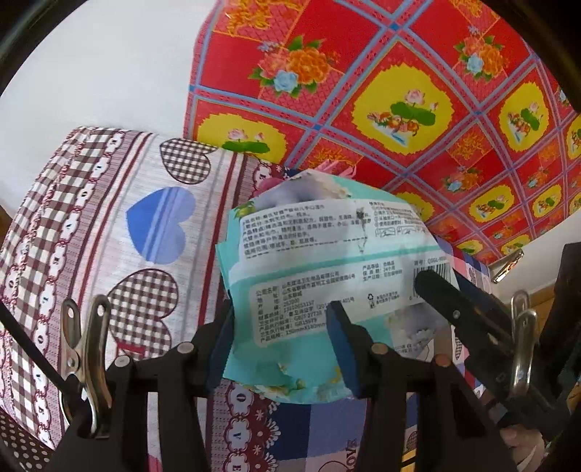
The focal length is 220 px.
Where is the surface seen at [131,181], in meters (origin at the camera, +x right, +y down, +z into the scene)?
(-0.163, -0.072, 0.194)

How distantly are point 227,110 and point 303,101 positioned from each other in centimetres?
8.2

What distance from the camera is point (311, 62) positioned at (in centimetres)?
15.1

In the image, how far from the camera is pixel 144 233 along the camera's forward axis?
0.599 ft

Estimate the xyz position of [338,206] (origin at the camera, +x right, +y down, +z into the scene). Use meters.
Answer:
(0.036, -0.027, 0.138)

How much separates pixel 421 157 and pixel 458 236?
28.4cm

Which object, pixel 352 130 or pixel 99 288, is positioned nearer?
pixel 99 288

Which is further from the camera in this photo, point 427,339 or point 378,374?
point 427,339

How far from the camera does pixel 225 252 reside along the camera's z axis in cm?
13.1

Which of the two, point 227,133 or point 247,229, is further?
point 227,133

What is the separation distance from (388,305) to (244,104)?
232 millimetres

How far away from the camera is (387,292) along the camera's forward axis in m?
0.140

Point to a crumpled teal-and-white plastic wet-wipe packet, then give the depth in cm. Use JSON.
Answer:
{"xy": [320, 276], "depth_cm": 13.2}

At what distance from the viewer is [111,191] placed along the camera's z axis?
18.0 cm

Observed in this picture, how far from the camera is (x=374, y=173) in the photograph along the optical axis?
283 mm

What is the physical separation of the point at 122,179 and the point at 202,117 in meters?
0.114

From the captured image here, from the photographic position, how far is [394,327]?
137mm

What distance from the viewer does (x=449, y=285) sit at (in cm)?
11.0
